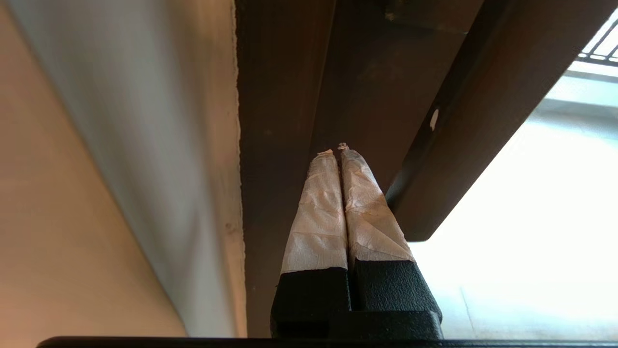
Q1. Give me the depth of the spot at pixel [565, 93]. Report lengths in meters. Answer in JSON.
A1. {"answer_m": 1.99}

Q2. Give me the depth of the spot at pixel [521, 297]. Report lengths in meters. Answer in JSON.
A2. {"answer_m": 1.21}

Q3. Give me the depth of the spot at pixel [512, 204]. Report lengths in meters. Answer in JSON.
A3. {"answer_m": 1.54}

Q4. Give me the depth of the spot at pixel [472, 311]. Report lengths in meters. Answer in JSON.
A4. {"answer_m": 1.15}

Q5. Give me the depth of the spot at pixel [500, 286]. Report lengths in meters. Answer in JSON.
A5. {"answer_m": 1.23}

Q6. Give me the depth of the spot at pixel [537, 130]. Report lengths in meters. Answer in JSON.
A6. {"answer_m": 1.94}

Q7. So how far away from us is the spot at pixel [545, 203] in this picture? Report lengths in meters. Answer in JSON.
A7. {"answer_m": 1.57}

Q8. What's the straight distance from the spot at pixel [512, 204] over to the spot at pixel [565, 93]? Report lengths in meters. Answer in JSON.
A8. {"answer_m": 1.03}

